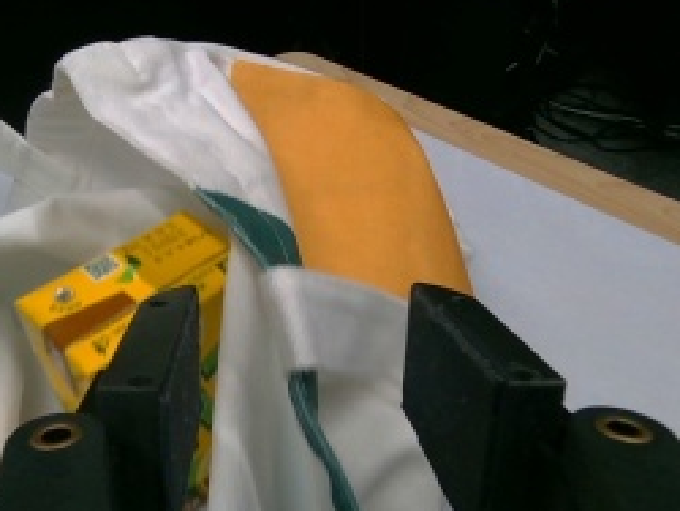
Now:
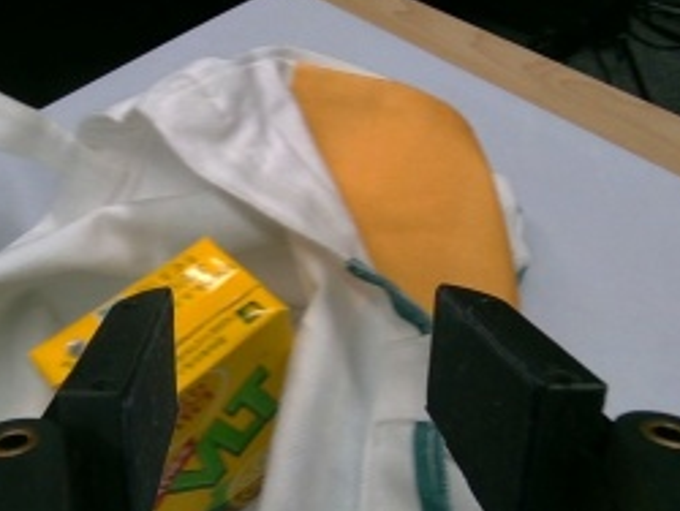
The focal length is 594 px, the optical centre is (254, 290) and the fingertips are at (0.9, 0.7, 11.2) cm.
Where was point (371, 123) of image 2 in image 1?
[307, 114]
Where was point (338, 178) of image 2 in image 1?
[277, 158]
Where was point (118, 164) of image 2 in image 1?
[69, 167]
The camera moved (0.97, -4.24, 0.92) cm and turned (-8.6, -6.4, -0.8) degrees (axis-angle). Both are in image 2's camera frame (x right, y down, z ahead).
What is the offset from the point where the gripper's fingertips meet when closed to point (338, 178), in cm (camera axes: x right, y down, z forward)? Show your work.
Same point in image 1: (277, 158)
Lens distortion: small
Without the rotation = (277, 158) rotated by (8.6, 6.4, 0.8) degrees = (349, 59)
Disparity in y = 59 - 178 = -119 px
Pixels from centre = 59 - 290 = -231 px
Depth = (focal length * move down - pixels from centre * move ahead) / disparity = (594 * (-4.24) - (-231) * 0.92) / (-119) = (-2518.56 - (-212.52)) / (-119) = -2306.04 / (-119) = 19.4 cm
Right of the camera = (x - centre x) * depth / focal length = (338 - 254) * 19.4 / 594 = 2.7 cm
Down from the camera = (y - centre y) * depth / focal length = (178 - 290) * 19.4 / 594 = -3.7 cm
From the fingertips = (right, down, depth) - fingertips = (2.7, -3.7, 19.4) - (0.9, 0.7, 11.2) = (1.8, -4.4, 8.2) cm
Between the fingers? no
